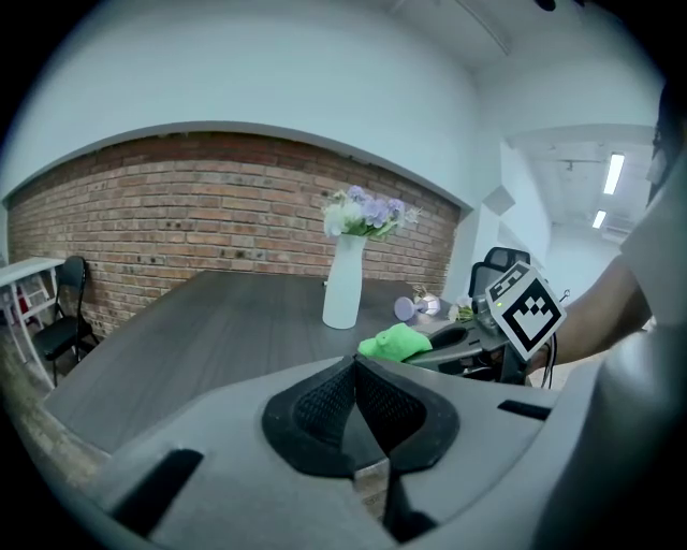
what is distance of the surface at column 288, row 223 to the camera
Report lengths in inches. Close to 29.7 inches.
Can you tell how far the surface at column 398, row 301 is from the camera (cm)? Around 51.9 centimeters.
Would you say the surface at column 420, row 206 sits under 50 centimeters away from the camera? No
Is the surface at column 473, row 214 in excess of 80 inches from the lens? No
